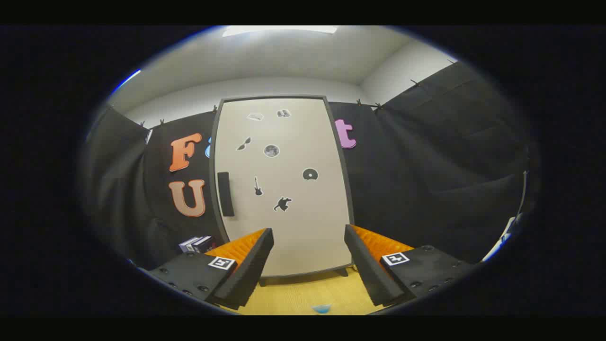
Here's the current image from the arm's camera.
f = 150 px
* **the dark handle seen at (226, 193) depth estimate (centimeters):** 36
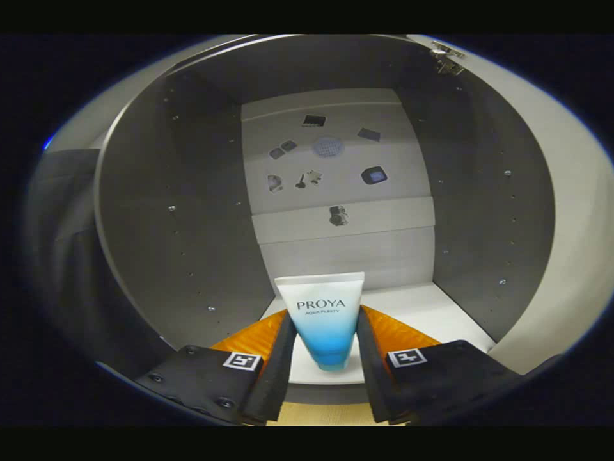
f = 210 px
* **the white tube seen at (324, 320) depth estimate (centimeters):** 12
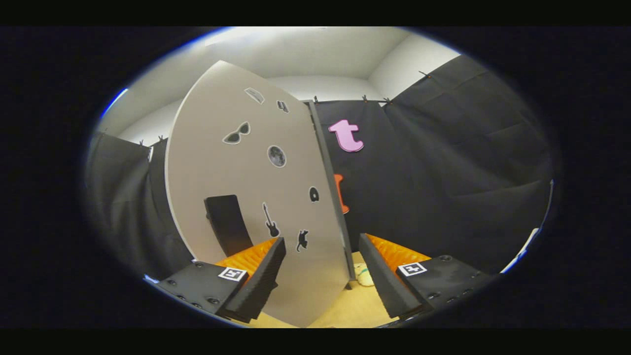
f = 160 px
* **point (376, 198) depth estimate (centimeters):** 98
